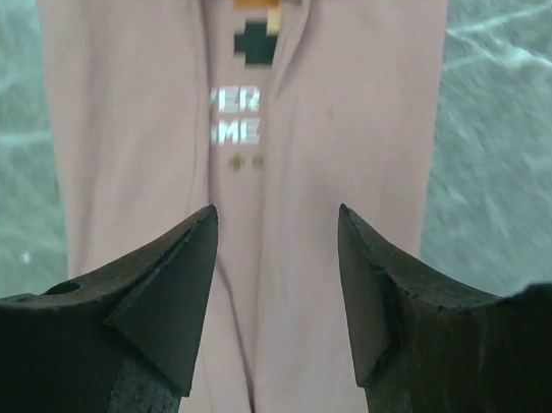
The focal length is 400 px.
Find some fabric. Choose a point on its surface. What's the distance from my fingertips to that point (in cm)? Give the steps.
Where the fingertips would meet: at (275, 216), depth ≈ 14.9 cm
Fabric: at (133, 26), depth ≈ 24.2 cm
Ahead = object depth − fingertip depth = 24.2 − 14.9 = 9.3 cm
Right of the fingertips ≈ -9.0 cm
Down from the fingertips ≈ -10.4 cm
Straight-line distance = √(ahead² + right² + down²) = √(9.3² + (-9.0)² + (-10.4)²) = 16.6 cm
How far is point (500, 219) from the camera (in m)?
0.296
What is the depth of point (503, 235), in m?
0.299
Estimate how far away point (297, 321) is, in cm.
30.4
